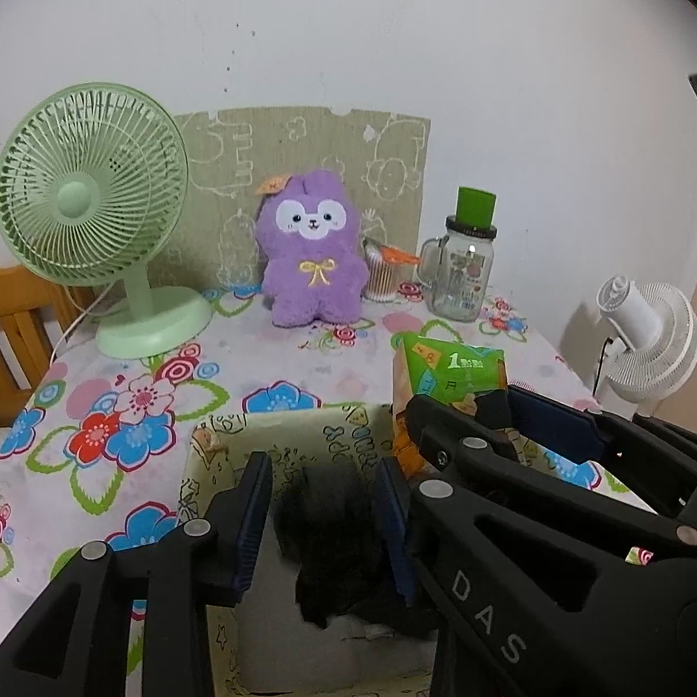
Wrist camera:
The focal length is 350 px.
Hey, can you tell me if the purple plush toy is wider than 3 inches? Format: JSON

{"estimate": true}

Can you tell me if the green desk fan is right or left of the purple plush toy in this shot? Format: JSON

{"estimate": "left"}

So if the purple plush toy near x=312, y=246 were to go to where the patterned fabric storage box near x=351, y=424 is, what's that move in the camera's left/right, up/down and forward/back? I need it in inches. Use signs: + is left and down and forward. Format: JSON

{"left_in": -1.1, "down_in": 7.2, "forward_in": -8.6}

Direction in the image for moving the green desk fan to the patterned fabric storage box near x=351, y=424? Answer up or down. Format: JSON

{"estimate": "down"}

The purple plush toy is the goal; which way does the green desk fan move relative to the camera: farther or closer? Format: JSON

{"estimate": "farther"}

